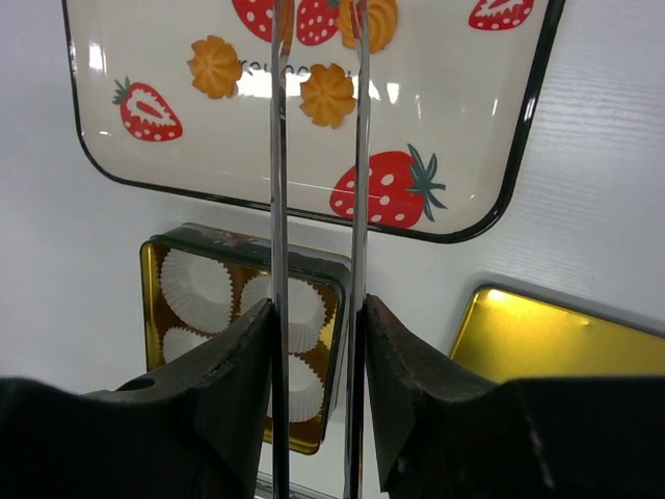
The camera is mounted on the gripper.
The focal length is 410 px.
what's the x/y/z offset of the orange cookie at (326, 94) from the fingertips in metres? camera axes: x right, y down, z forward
(0.000, -0.134, 0.148)
